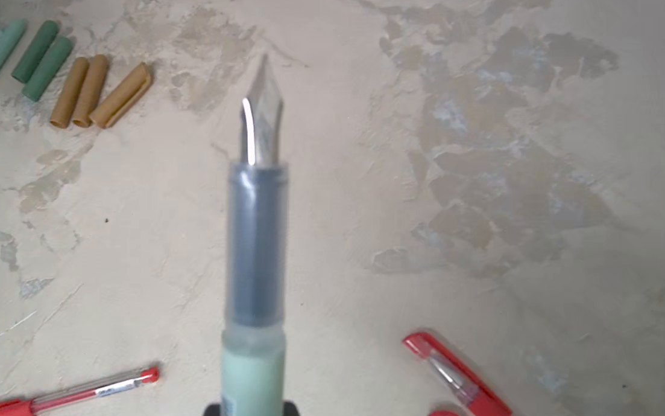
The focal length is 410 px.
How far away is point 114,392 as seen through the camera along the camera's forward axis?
220mm

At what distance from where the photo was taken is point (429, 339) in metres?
0.22

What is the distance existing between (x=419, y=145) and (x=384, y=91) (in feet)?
0.14

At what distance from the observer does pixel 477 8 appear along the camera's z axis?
11.06 inches

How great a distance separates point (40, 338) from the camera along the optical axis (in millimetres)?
241

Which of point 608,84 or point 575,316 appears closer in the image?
point 575,316

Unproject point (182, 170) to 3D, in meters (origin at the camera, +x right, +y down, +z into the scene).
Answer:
(-0.105, -0.024, 0.268)

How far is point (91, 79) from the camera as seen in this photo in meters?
0.29

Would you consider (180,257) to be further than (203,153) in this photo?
No

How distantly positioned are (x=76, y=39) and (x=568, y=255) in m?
0.39

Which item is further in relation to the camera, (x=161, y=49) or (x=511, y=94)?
(x=161, y=49)

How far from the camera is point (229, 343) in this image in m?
0.07

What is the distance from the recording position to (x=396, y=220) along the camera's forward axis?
0.24 m

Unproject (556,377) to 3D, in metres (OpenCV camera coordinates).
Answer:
(0.099, 0.072, 0.214)

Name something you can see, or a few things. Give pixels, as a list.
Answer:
- mint pen (253,282)

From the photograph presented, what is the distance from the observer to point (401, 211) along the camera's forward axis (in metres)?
0.24

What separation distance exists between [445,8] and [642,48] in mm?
105
